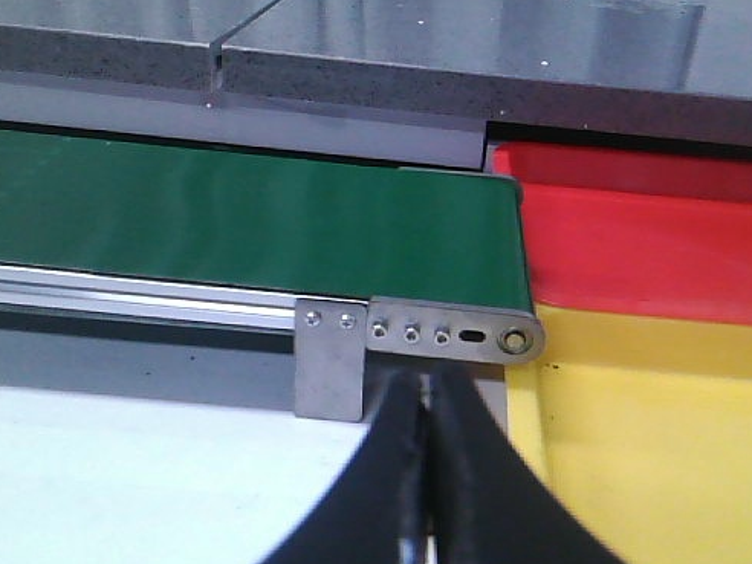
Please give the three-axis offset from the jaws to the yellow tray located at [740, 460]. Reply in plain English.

5.7in to the right, 6.4in down and 7.9in forward in the gripper frame.

